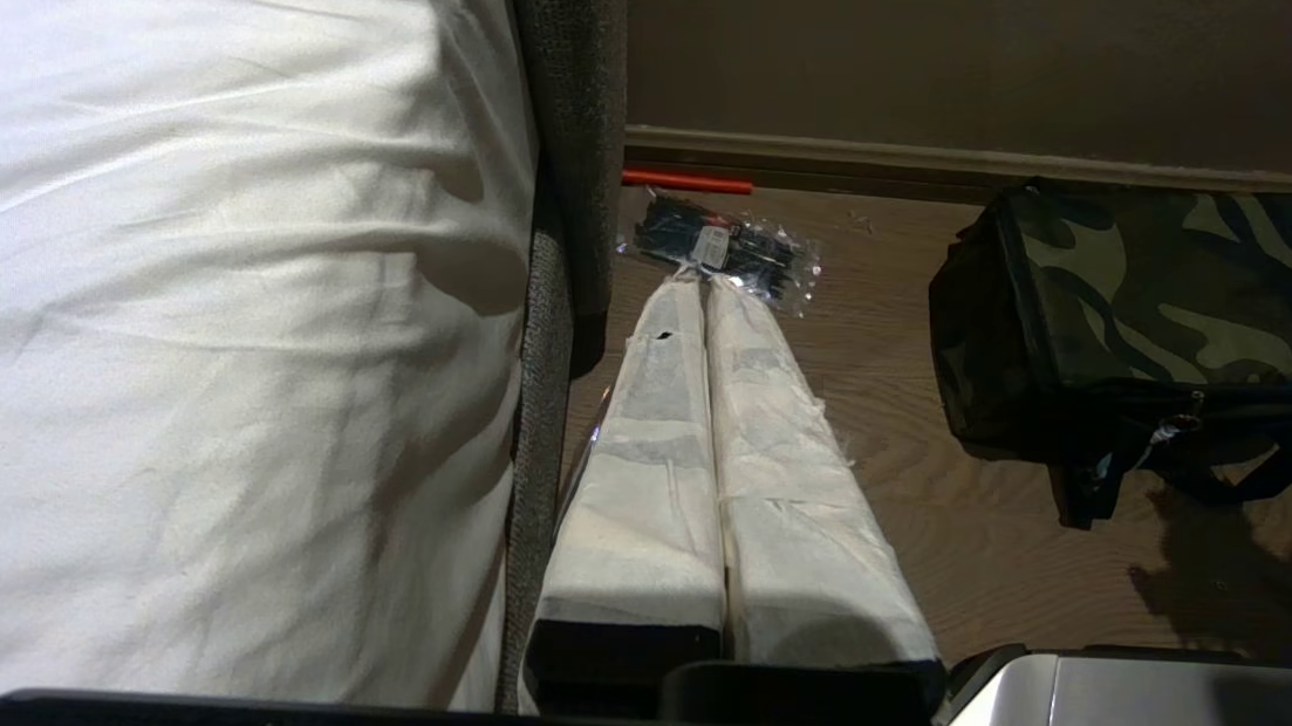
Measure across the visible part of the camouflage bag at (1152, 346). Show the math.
Real size: about 28.1 cm
Opposite edges: (1152, 189), (1152, 468)
Size in pixels = 468 - 189 = 279 px
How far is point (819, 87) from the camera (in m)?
0.774
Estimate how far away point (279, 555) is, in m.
0.191
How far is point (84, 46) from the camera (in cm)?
22.3
